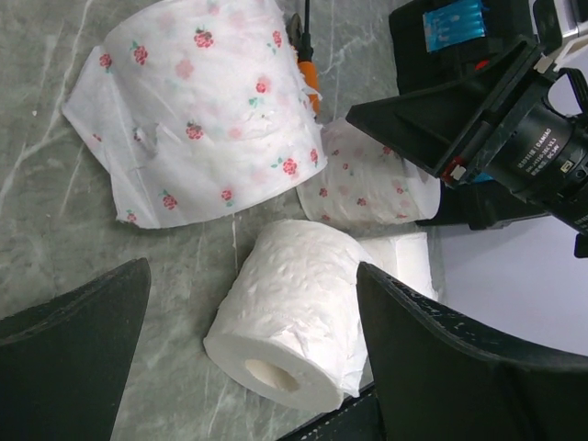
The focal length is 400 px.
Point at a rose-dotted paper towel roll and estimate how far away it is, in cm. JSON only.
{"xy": [189, 114], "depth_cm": 20.9}
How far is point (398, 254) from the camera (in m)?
0.347
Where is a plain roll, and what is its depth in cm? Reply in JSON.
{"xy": [284, 342], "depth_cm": 23.4}
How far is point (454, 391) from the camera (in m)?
0.071
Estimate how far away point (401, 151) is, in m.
0.291
